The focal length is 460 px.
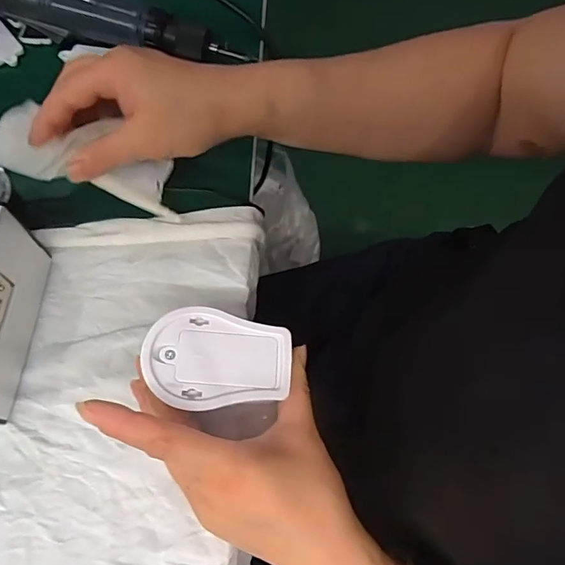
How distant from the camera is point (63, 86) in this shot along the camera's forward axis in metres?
0.277

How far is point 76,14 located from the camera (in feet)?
1.352

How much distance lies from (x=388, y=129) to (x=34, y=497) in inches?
13.64

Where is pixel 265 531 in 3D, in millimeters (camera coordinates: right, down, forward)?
(-10, 133, 242)

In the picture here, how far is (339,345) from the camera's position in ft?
1.406

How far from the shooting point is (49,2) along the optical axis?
0.409 metres

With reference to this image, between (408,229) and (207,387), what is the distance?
104.0cm

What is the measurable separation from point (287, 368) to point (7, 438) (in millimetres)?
194

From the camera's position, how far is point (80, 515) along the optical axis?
281 millimetres

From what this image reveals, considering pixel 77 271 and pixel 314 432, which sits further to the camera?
pixel 77 271

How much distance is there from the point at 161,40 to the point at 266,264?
1.835 ft

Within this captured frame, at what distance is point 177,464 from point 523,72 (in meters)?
0.318

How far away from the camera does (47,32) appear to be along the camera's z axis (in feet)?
1.392

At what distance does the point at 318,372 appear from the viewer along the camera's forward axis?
42.1 centimetres

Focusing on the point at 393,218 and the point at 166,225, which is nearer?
the point at 166,225

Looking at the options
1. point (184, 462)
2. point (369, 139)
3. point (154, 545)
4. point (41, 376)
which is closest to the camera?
point (184, 462)

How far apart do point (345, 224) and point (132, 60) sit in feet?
3.214

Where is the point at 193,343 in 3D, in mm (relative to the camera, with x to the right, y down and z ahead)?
(-55, 38, 279)

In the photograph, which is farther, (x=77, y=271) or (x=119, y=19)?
(x=119, y=19)

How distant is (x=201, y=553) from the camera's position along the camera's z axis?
0.903 ft

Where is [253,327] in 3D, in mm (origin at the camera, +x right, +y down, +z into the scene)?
(-18, 28, 286)

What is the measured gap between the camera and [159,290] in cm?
34.4

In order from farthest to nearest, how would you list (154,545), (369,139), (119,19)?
(119,19), (369,139), (154,545)
